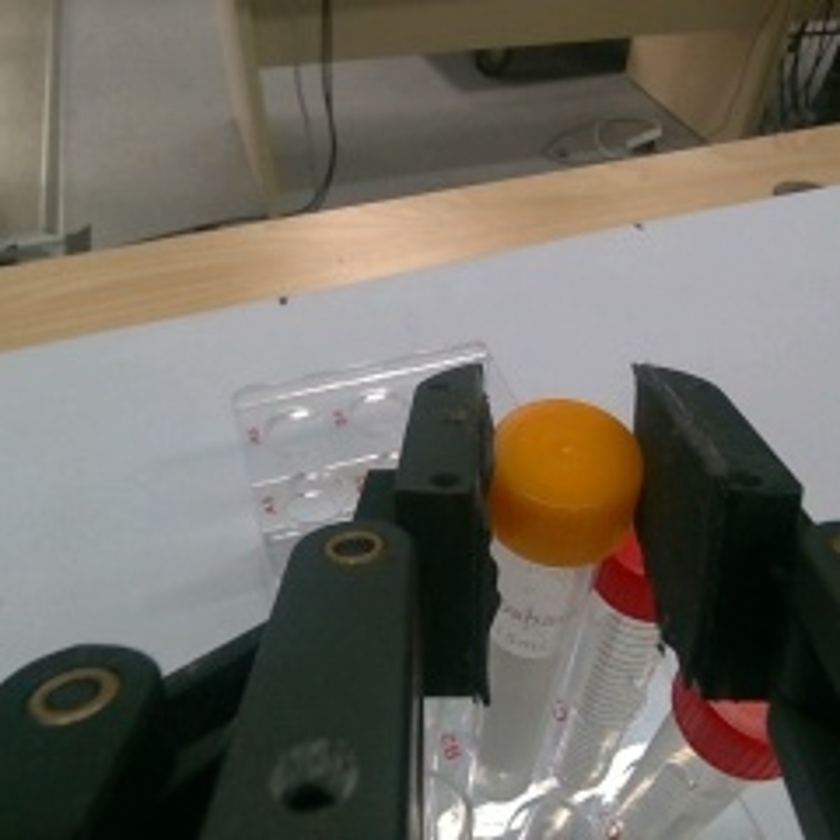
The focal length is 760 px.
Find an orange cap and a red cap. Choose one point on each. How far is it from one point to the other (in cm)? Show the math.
Orange cap: at (568, 460), depth ≈ 10.0 cm
Red cap: at (722, 726), depth ≈ 9.6 cm
Offset in the image plane ≈ 3.9 cm
Depth offset = 10.0 - 9.6 = 0.4 cm
Total distance = sqrt(offset in the image plane^2 + depth offset^2) = sqrt(3.9^2 + 0.4^2) = 3.9 cm
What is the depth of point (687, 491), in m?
0.084
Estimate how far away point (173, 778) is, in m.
0.060
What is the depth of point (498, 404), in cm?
32.0
